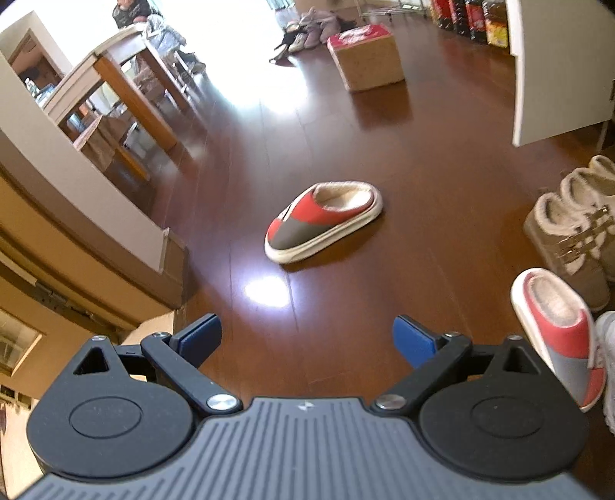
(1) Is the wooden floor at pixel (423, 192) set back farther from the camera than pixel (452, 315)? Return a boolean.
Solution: True
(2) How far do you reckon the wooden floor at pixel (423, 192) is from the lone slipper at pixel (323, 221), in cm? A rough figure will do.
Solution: 24cm.
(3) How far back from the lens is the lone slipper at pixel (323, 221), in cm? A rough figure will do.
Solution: 56cm.
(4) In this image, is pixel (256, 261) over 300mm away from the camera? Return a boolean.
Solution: True
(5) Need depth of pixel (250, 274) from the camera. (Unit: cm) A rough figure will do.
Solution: 65cm.
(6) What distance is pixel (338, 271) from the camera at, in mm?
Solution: 567mm.
